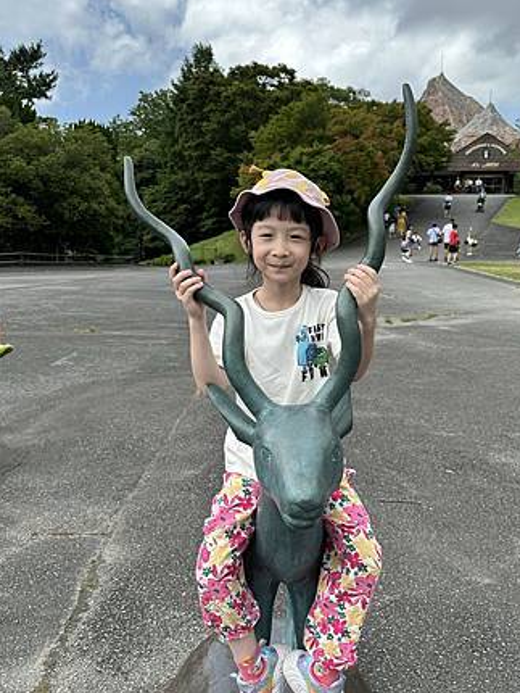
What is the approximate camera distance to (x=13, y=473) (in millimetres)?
4971

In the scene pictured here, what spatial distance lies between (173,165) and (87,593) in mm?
46570

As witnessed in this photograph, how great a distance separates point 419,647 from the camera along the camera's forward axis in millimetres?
2889

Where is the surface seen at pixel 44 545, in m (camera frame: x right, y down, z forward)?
(-1.18, 1.09, 3.85)

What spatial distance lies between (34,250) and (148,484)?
3339 centimetres

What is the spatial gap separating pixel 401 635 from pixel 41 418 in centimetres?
431

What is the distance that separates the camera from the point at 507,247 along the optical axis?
32538 millimetres

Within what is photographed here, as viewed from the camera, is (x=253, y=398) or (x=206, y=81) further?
(x=206, y=81)

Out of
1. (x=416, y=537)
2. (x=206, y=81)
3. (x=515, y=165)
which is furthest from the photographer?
(x=515, y=165)

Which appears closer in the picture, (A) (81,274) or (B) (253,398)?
(B) (253,398)

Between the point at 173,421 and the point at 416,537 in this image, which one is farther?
the point at 173,421

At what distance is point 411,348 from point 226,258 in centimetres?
2486

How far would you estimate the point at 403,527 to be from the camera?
4.02 metres

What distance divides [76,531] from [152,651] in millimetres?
1338

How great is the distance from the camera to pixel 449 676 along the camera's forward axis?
271cm

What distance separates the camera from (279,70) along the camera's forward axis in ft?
151

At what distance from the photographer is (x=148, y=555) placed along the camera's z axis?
370cm

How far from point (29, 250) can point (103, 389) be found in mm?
30224

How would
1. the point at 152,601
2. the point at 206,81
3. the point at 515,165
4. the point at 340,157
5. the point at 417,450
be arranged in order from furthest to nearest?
1. the point at 515,165
2. the point at 206,81
3. the point at 340,157
4. the point at 417,450
5. the point at 152,601

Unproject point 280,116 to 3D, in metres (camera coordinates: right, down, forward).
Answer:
(1.14, -12.34, 37.66)

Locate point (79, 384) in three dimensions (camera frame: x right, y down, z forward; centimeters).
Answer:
(-196, 41, 768)

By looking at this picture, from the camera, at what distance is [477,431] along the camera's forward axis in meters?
5.93

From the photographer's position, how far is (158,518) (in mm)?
4180
